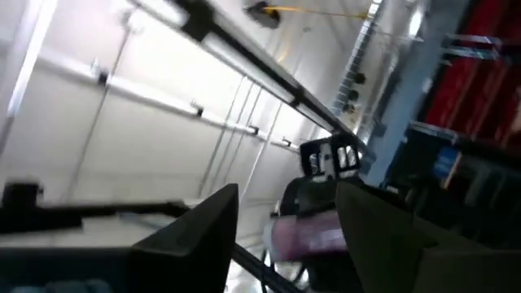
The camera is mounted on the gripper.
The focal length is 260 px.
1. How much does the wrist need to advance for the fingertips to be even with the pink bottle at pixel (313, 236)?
The approach depth from the fingertips to the pink bottle at pixel (313, 236) is about 38 millimetres.
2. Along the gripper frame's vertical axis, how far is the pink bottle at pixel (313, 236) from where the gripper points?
For the arm to point straight at the pink bottle at pixel (313, 236), its up/down shift in gripper coordinates is 53 millimetres down.
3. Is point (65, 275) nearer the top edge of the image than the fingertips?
No.
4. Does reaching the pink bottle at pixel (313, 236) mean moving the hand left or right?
Relative to the gripper, the pink bottle at pixel (313, 236) is on the right.
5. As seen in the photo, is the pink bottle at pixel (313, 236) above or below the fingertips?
In the photo, the pink bottle at pixel (313, 236) is below the fingertips.
